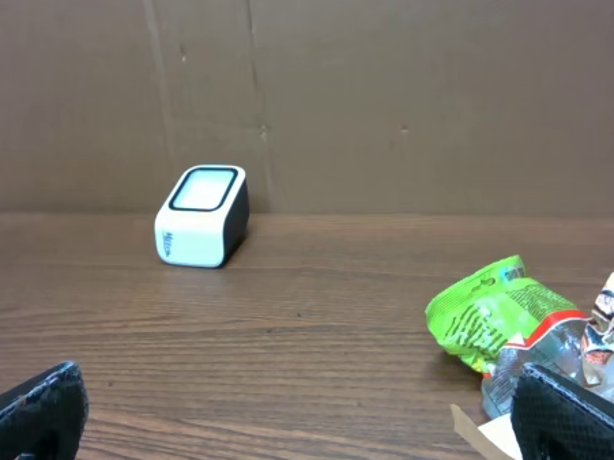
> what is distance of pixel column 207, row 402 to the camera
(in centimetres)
Pixel column 207, row 402 sits about 33.6 cm away.
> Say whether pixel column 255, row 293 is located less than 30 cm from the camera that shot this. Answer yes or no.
no
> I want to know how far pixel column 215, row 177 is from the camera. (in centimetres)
Roughly 55.9 cm.
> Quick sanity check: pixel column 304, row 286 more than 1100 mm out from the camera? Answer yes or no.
no
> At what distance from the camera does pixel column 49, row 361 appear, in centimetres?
38.8 cm from the camera.
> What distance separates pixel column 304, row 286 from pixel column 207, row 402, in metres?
Close to 0.171 m.
